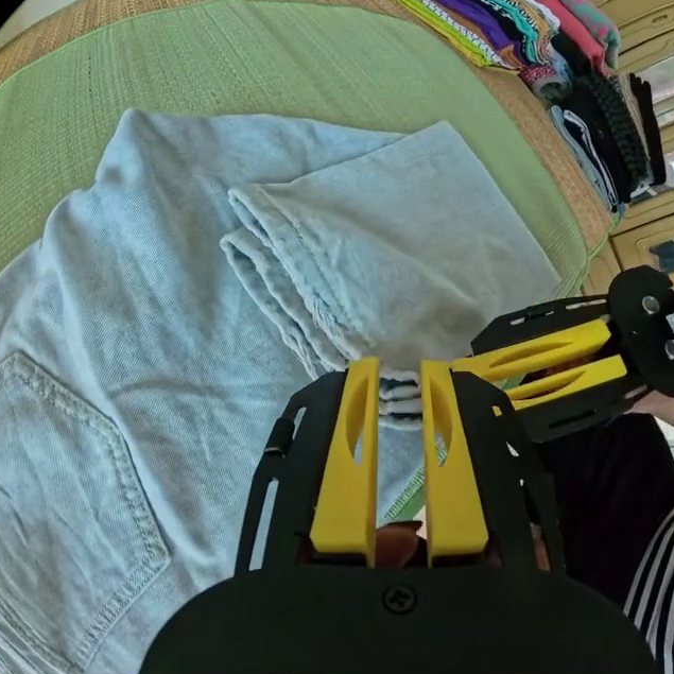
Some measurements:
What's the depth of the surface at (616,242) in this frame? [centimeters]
133.7
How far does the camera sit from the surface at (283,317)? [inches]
10.7
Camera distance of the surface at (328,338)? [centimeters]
27.8
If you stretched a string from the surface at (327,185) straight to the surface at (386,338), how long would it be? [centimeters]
18.4
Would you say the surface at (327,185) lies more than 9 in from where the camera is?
Yes.
